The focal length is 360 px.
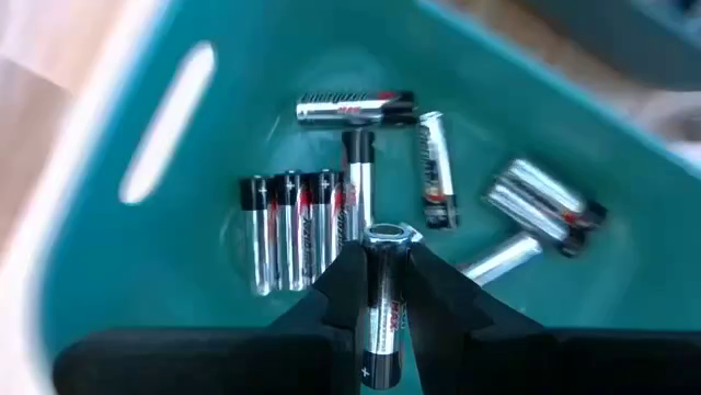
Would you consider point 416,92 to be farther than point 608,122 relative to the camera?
Yes

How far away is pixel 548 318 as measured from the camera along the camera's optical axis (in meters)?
0.171

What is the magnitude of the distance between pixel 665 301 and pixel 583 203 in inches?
1.94

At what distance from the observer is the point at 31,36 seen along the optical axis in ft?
0.488

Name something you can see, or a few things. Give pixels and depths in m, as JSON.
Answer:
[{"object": "silver battery", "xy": [381, 295], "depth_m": 0.093}]

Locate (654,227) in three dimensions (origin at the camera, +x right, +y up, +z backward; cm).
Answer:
(12.7, -1.1, -14.8)

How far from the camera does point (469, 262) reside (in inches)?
6.25

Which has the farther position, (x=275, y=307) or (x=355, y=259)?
(x=275, y=307)

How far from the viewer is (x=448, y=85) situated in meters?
0.137

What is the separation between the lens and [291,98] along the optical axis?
14.9cm

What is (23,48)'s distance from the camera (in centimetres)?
14.9

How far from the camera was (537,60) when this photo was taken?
15.9 cm

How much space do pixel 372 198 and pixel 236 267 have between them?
6.7cm

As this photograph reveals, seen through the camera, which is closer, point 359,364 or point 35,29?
point 359,364

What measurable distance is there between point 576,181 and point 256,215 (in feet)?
0.452

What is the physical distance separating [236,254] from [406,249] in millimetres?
88

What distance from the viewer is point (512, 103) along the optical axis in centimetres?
12.9

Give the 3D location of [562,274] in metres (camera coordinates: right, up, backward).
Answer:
(0.099, -0.034, -0.167)
